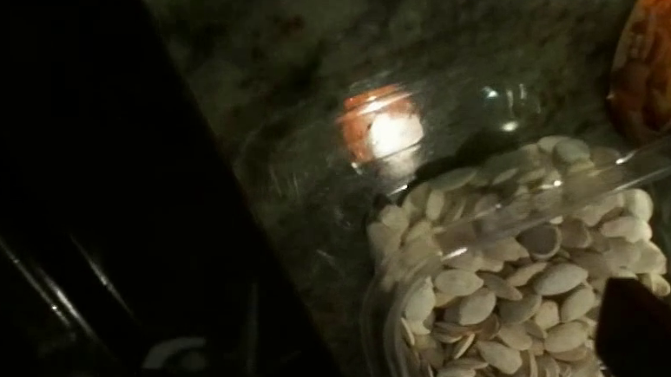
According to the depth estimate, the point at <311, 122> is 228 mm from the camera.
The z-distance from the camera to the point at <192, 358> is 112 mm.
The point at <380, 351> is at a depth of 271 mm.
